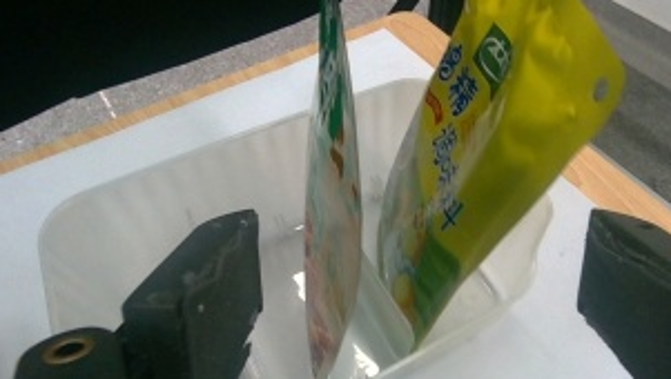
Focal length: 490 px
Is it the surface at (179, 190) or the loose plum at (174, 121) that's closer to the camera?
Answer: I can't tell, because I don't see any loose plum.
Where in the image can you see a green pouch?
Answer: (333, 170)
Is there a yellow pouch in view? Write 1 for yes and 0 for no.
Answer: 1
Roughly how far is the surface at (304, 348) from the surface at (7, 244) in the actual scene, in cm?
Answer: around 22.7 cm
